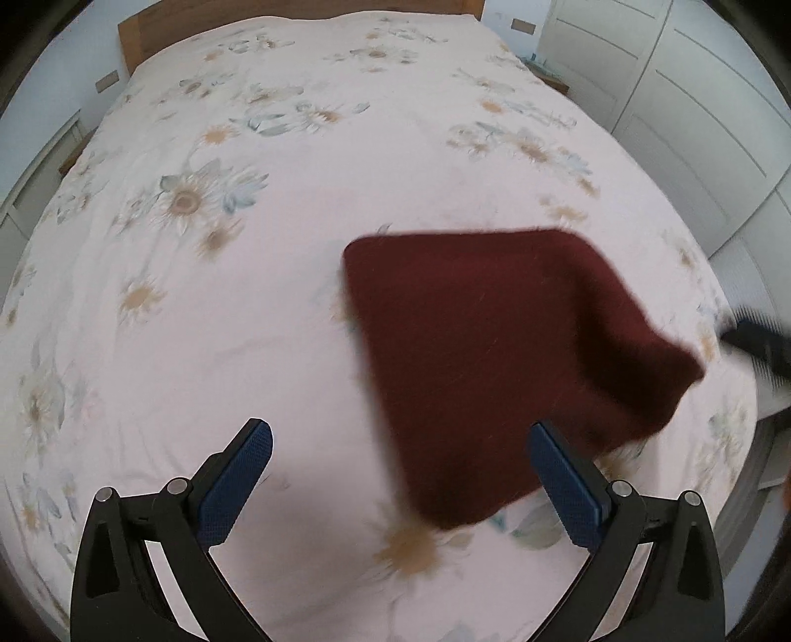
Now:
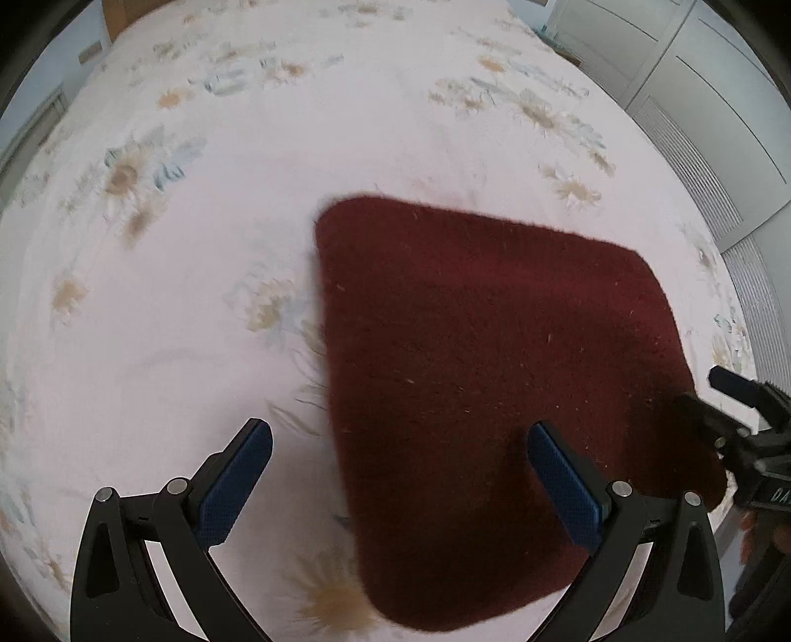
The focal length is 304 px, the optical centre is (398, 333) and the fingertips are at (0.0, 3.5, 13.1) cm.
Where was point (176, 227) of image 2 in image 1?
[254, 245]
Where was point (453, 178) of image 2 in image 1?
[470, 211]
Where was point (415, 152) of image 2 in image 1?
[439, 192]
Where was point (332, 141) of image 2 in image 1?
[373, 182]
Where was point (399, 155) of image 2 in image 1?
[427, 194]
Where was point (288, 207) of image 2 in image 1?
[345, 233]
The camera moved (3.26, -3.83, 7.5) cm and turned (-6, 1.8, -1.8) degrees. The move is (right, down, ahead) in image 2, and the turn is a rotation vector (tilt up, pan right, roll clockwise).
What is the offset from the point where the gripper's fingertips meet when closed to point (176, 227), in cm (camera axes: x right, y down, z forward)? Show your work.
Same point in image 1: (254, 245)
Lens distortion: too large to triangulate
Depth by eye ≈ 20.0 cm
Right of the camera ≈ -19.2 cm
Down from the camera ≈ -9.2 cm
From the fingertips = (right, down, depth) - fingertips = (-19.2, -9.2, 20.0) - (0.0, 3.5, 13.1) = (-19.2, -12.7, 6.9) cm
Would closing now pinch that exact spot? no
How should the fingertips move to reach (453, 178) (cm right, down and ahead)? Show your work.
Same point in image 1: (470, 211)
Lens distortion: too large to triangulate
Depth by eye ≈ 24.9 cm
Right of the camera ≈ 5.0 cm
Down from the camera ≈ -14.2 cm
From the fingertips = (right, down, depth) - fingertips = (5.0, -14.2, 24.9) - (0.0, 3.5, 13.1) = (5.0, -17.7, 11.8) cm
Would closing now pinch that exact spot? no
